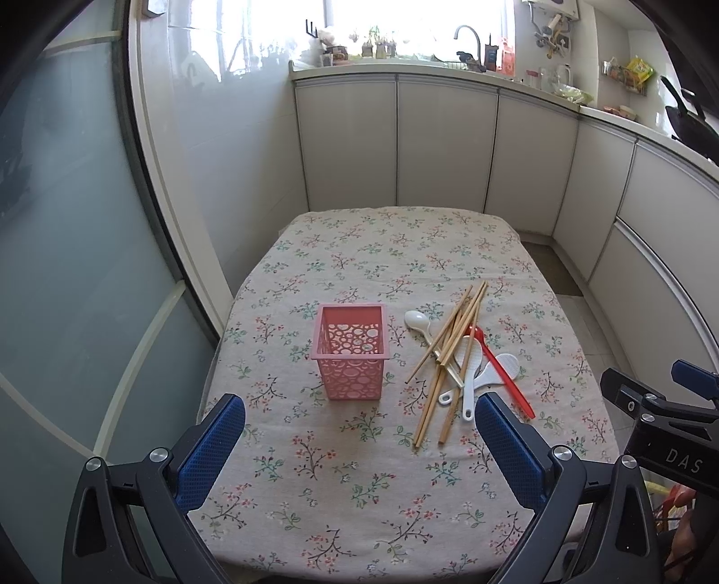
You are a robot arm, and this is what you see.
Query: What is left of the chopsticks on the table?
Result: It is a pink plastic basket.
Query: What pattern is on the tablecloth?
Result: It has a pattern of small flowers and leafy sprigs.
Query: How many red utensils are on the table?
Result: There is one red utensil on the table.
Query: depth from camera for the floral tablecloth seen at (x=382, y=252)
(in cm) Answer in JSON.
Result: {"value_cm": 57.0}
